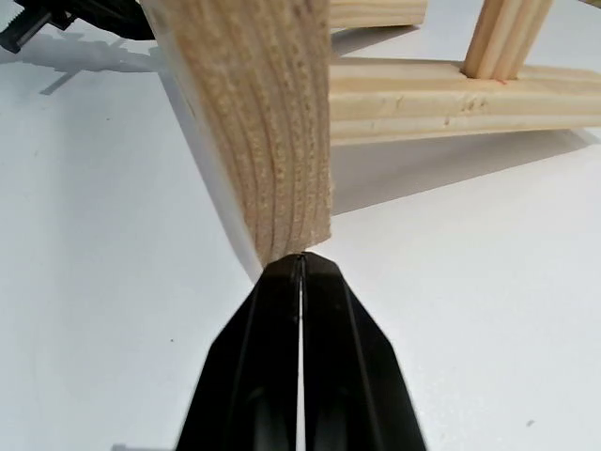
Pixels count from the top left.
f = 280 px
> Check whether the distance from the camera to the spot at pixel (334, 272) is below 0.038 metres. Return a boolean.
False
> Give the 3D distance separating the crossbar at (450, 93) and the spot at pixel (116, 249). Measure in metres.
The distance is about 0.180 metres.
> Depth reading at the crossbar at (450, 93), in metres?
About 0.118 metres from the camera.
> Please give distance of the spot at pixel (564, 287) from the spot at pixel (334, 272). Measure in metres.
Straight line: 0.131 metres.
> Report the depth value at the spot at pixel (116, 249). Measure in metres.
About 0.157 metres.
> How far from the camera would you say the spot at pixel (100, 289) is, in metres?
The depth is 0.145 metres.
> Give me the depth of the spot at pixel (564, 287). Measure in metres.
Somewhere near 0.136 metres.
